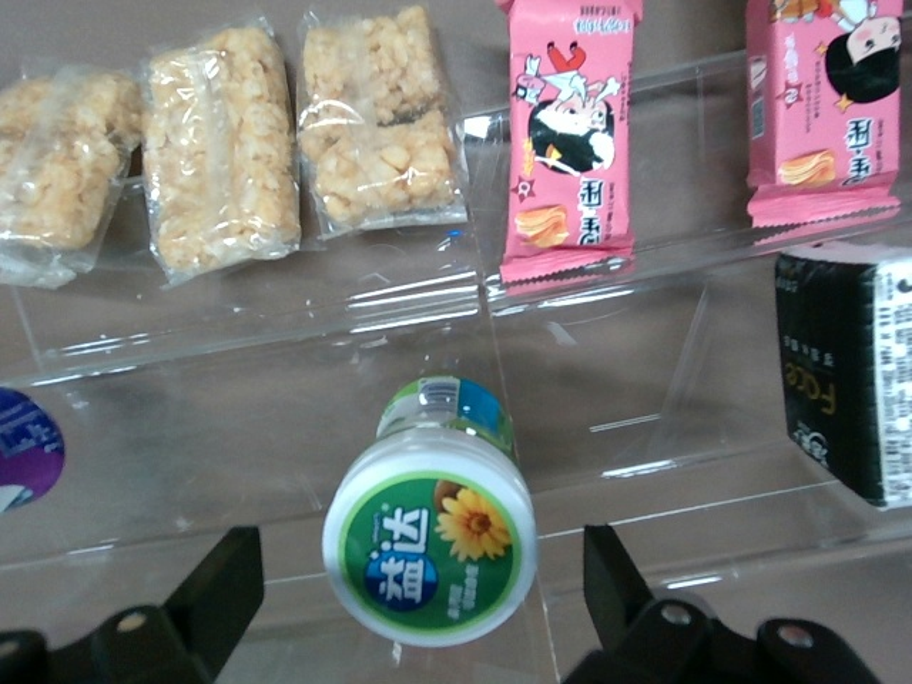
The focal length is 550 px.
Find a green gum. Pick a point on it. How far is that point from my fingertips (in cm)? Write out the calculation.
Where the fingertips would meet: at (427, 531), depth ≈ 15.5 cm
Green gum: at (432, 537), depth ≈ 13.5 cm
Forward = object depth - fingertip depth = 13.5 - 15.5 = -2.0 cm
Right of the fingertips ≈ 0.2 cm
Down from the fingertips ≈ -0.5 cm
Total distance = sqrt(forward^2 + right^2 + down^2) = sqrt((-2.0)^2 + 0.2^2 + (-0.5)^2) = 2.1 cm
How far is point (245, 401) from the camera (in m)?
0.303
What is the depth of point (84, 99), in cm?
25.3
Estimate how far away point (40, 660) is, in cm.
9.3
